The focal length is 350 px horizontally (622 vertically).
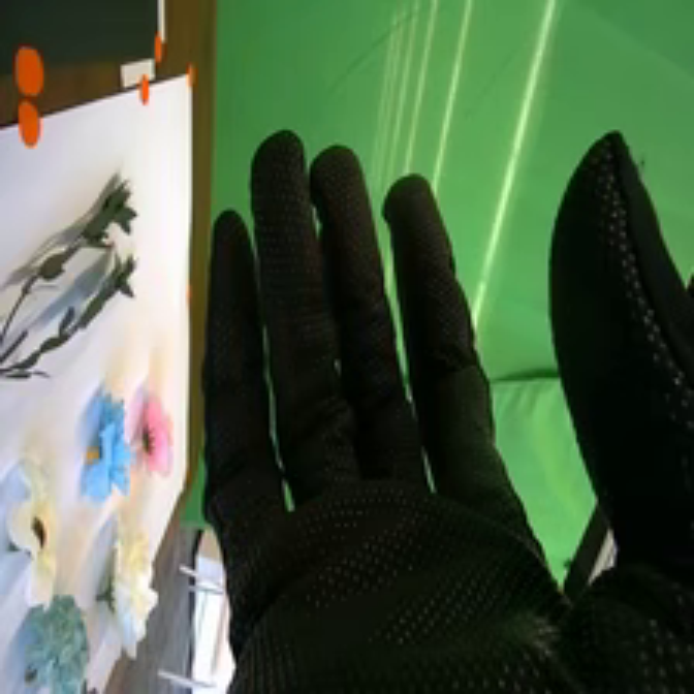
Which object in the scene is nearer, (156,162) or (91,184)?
(91,184)

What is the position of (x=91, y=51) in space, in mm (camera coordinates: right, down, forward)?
(-181, -115, 242)

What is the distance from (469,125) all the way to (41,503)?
0.702 metres

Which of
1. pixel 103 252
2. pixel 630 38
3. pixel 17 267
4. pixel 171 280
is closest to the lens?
pixel 17 267

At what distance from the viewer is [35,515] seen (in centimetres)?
22.4

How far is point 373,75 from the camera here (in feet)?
2.188

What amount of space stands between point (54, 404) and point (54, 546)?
59 millimetres

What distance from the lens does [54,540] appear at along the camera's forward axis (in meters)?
0.248

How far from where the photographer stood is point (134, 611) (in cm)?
33.7

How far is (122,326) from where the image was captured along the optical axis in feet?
1.059

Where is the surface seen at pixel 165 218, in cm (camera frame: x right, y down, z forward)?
(-21.2, -8.1, 40.0)

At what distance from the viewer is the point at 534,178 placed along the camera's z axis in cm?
71.0

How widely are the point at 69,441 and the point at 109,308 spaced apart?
0.069 m

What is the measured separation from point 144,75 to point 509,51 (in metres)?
0.620

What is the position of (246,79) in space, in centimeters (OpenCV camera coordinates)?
(-19.8, -28.3, 66.3)

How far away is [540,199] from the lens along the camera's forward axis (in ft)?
2.361

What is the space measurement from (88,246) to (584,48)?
794 mm

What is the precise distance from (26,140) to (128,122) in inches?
4.23

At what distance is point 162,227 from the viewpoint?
395 millimetres

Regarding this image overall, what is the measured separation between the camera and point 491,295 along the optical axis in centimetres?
76.6

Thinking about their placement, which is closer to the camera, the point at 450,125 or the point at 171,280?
the point at 171,280

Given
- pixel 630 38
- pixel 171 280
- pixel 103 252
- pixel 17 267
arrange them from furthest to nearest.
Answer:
pixel 630 38 > pixel 171 280 > pixel 103 252 > pixel 17 267
